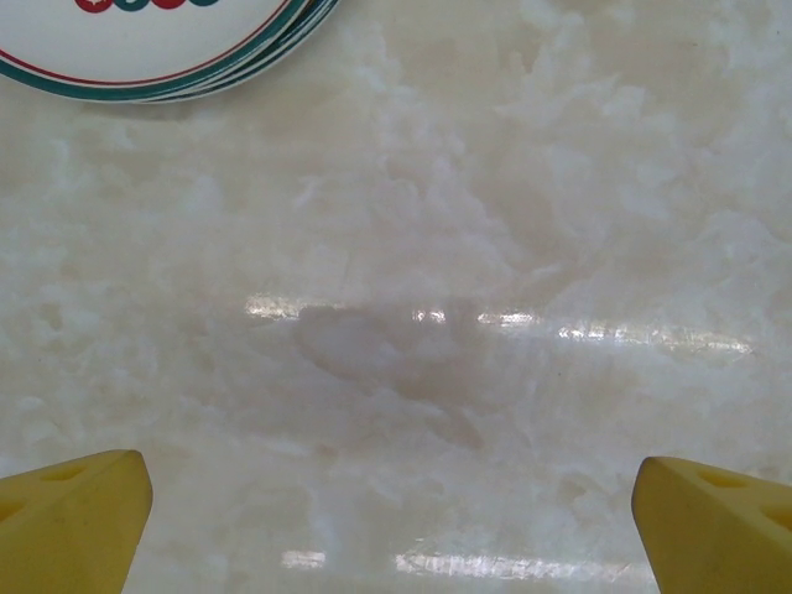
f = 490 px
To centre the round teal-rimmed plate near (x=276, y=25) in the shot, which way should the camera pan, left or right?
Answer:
left
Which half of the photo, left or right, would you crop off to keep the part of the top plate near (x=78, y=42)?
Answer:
right
